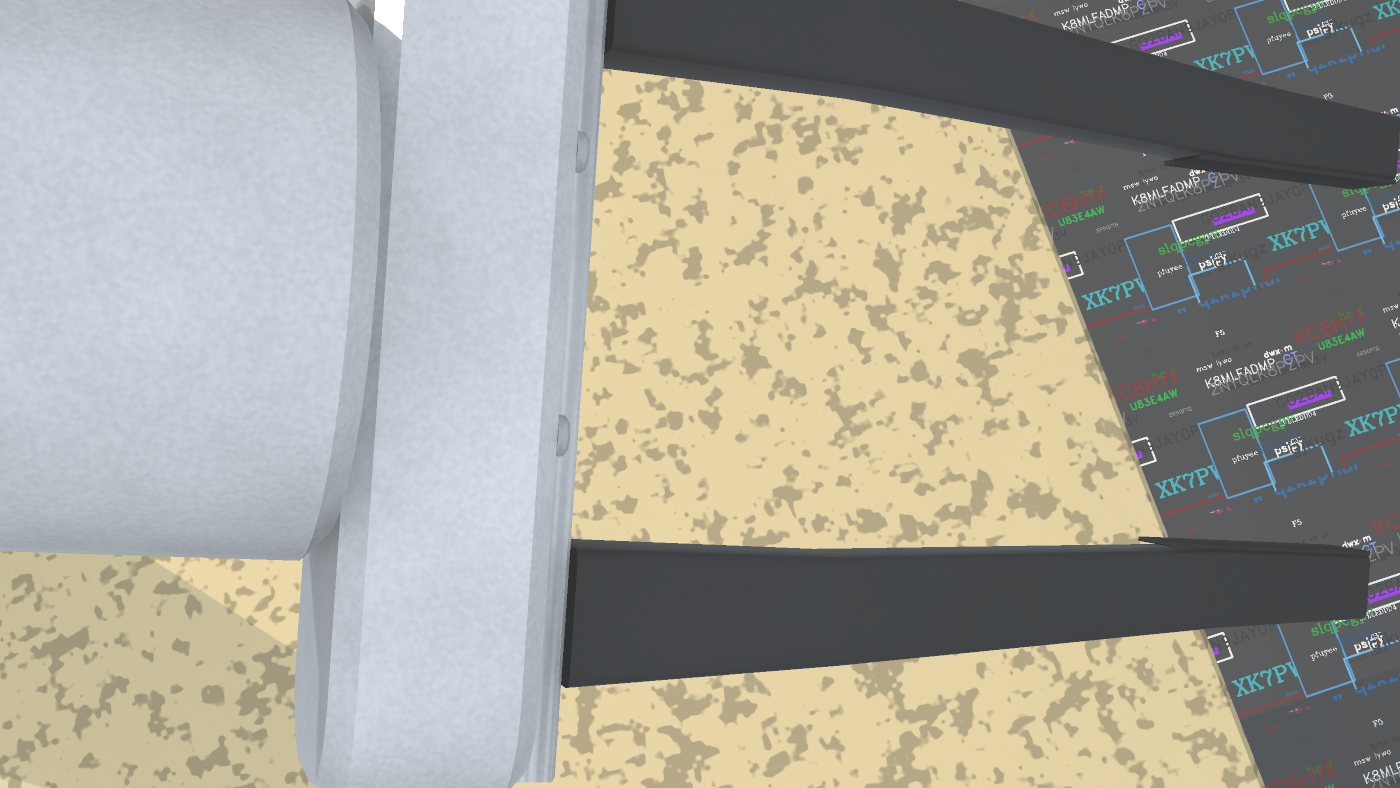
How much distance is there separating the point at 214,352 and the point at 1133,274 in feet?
4.064

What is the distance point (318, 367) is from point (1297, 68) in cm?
134.1

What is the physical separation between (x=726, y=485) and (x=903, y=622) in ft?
0.840

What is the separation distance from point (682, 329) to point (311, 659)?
0.293 meters

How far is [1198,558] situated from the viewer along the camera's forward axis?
24.9 centimetres

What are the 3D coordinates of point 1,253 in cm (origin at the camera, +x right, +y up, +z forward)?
(-6.8, 1.4, 16.8)

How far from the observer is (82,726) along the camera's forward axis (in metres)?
0.471

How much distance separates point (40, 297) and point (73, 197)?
1.0cm

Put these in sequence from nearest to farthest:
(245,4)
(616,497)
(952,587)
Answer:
(245,4), (952,587), (616,497)

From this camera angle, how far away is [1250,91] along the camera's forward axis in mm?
250

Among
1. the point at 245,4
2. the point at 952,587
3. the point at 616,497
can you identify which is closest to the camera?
the point at 245,4

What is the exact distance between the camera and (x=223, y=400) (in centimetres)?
17.8

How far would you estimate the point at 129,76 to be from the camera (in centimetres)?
17.6

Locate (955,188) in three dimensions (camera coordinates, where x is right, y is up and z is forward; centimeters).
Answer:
(7.5, 6.0, 50.8)

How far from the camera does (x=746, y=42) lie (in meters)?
0.222

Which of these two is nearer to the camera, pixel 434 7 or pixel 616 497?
pixel 434 7

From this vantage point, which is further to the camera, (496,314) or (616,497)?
(616,497)

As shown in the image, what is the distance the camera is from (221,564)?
482mm

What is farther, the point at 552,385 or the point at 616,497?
the point at 616,497

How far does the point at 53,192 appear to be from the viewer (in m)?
0.170

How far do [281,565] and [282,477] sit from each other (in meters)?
0.307

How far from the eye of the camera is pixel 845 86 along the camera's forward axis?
0.230m

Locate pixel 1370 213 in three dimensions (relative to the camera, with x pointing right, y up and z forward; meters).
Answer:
(0.528, 0.142, 1.362)
